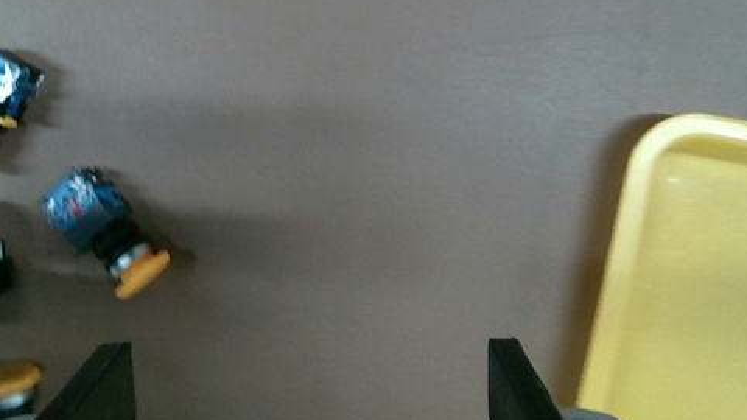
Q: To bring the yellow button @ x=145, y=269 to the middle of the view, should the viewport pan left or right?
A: left
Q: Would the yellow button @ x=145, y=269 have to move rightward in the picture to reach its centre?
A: yes
